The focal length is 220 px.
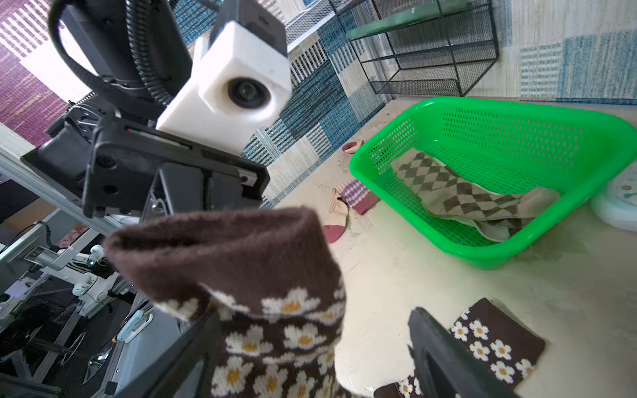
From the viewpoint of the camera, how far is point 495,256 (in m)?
0.261

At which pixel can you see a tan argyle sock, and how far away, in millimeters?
(459, 192), 399 millimeters

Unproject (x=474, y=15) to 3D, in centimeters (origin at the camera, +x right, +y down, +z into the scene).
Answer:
(35.2, -37.2, 49.0)

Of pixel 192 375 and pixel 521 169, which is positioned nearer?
pixel 192 375

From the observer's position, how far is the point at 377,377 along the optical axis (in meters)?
0.325

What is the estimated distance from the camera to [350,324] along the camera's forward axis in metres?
0.395

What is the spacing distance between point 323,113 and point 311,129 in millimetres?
73

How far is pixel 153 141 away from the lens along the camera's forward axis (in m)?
0.130

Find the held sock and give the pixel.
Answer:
(248,275)

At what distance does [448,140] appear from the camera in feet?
1.787

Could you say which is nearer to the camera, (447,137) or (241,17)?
(241,17)

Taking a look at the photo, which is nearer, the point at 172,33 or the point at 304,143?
the point at 172,33

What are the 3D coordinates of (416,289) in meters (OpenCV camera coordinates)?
(0.169, 0.143, 0.372)

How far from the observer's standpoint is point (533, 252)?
0.319 metres

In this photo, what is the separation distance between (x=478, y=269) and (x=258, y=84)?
15.52 inches

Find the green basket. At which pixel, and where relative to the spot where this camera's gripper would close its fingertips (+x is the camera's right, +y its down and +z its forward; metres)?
(482, 255), offset (0.200, 0.014, 0.172)

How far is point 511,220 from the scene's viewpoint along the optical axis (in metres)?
0.319

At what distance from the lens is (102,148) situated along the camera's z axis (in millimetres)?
118

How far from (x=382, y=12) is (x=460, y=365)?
844mm

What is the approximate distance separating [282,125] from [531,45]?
657 mm
